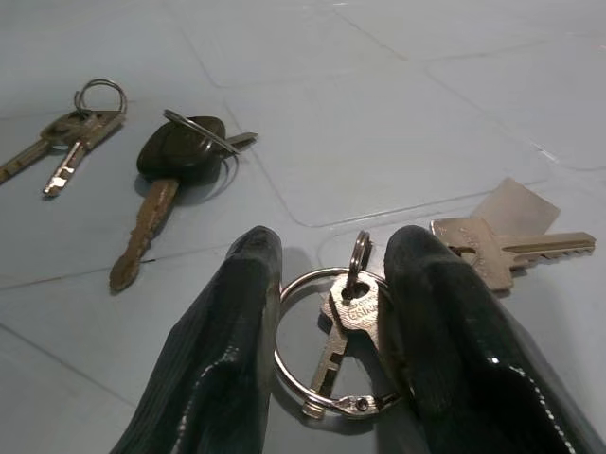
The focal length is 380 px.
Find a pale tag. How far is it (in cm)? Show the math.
Pixel: (516, 208)
Endpoints: (488, 196), (544, 233)
Span in the image = √((544 - 488)² + (233 - 196)²) = 67 px
True span ≈ 2.1 cm
Depth = focal length · true span / span in the image = 380 · 2.1 / 67 = 11.9 cm
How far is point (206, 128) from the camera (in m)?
0.145
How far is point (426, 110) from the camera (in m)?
0.176
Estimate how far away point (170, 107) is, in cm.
17.8
